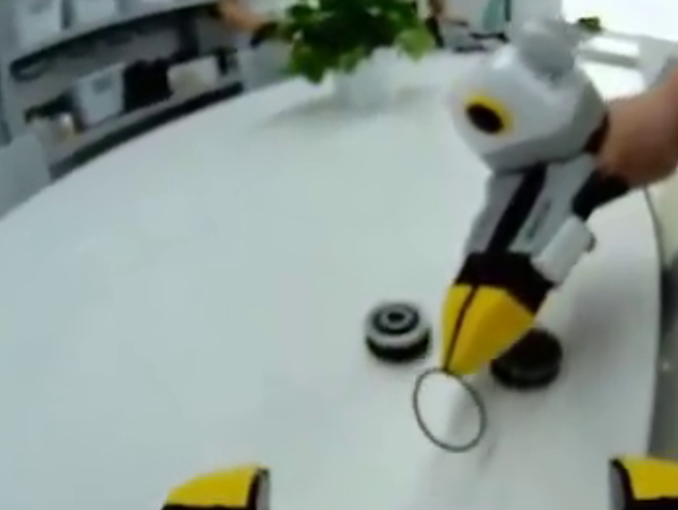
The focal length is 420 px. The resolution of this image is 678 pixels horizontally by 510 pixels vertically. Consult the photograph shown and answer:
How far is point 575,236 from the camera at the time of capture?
0.573ft

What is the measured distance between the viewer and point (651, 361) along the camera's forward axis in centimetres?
20.7

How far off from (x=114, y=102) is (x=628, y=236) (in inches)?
94.85

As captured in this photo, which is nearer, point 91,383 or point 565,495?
point 565,495

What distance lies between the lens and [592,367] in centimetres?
21.8

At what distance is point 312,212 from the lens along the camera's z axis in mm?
457

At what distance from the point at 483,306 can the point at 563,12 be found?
5065 millimetres

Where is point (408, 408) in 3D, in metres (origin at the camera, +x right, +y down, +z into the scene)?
(0.038, 0.088, 0.225)

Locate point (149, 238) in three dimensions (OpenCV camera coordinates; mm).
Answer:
(-237, -23, 481)

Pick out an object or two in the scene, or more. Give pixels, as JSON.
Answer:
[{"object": "ring", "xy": [449, 408]}]

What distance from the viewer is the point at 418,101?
0.870m

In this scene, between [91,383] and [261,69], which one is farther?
[261,69]

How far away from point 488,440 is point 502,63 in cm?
20.0

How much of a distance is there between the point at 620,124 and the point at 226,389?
30.0 cm

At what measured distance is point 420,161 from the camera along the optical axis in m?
0.543

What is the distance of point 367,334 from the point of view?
0.846 ft

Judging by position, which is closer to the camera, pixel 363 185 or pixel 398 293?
pixel 398 293

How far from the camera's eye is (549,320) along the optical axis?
26.0cm
